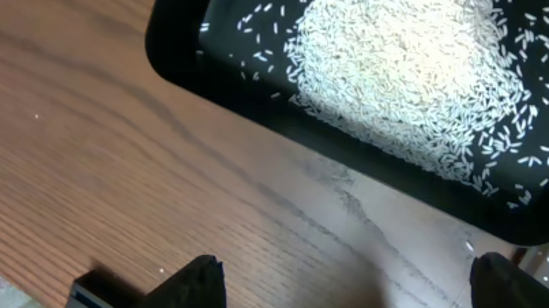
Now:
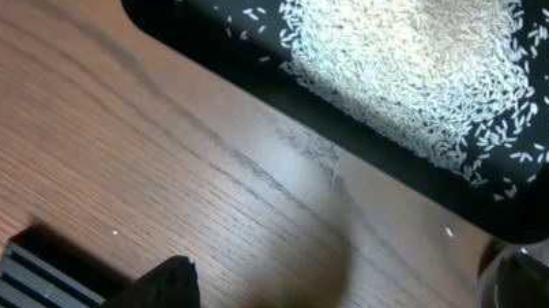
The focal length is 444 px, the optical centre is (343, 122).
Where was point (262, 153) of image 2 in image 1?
[283, 184]
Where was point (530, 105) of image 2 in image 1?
[529, 108]
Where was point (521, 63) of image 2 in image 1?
[512, 68]
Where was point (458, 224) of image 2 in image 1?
[475, 236]
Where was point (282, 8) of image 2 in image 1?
[286, 48]
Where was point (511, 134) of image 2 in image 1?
[515, 139]
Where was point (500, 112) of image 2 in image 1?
[500, 118]
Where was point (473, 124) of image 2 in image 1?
[475, 133]
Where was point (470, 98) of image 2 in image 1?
[468, 108]
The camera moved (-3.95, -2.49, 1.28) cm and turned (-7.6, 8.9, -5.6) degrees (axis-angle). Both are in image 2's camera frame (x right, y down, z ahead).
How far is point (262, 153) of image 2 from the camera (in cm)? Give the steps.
Same point in image 1: (283, 184)
Lens distortion: small
Corrected for the turn = (283, 184) rotated by (7.6, -8.9, 5.6) degrees = (208, 116)
Parallax in x = 208 - 262 = -54 px
Pixels from centre = 208 - 343 = -135 px
Depth = (focal length * move right - pixels from centre * move ahead) / parallax = (444 * (-3.95) - (-135) * 1.28) / (-54) = (-1753.8 - (-172.8)) / (-54) = -1581 / (-54) = 29.3 cm
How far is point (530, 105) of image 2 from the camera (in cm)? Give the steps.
Same point in image 1: (529, 108)
Lens distortion: small
Corrected for the turn = (529, 108) rotated by (7.6, -8.9, 5.6) degrees = (457, 65)
Parallax in x = 457 - 530 = -73 px
Pixels from centre = 457 - 343 = 114 px
Depth = (focal length * move right - pixels from centre * move ahead) / parallax = (444 * (-3.95) - 114 * 1.28) / (-73) = (-1753.8 - 145.92) / (-73) = -1899.72 / (-73) = 26.0 cm
